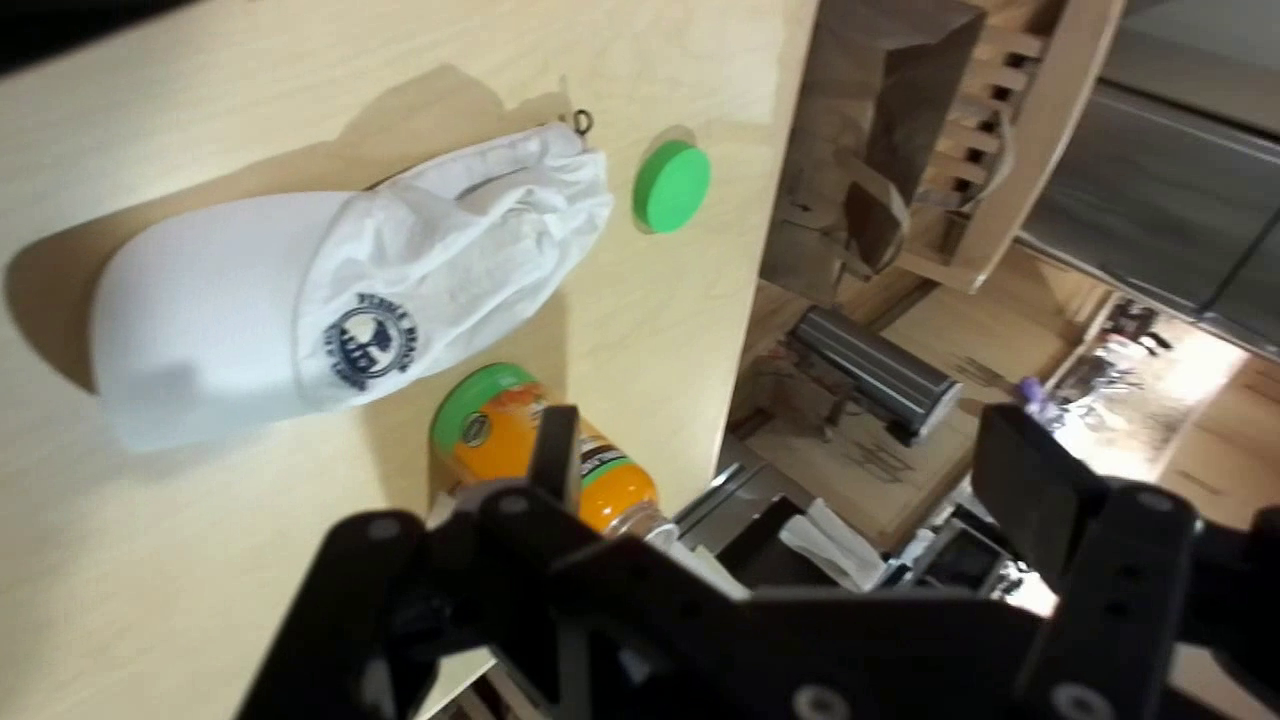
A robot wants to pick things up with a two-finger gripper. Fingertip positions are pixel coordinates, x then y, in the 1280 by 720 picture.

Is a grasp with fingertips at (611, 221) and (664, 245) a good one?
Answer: No

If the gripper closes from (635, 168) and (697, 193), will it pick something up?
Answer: Yes

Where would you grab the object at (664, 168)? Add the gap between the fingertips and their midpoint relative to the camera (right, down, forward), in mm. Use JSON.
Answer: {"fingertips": [[639, 237], [694, 131]], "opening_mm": 89, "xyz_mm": [17, -136, 562]}

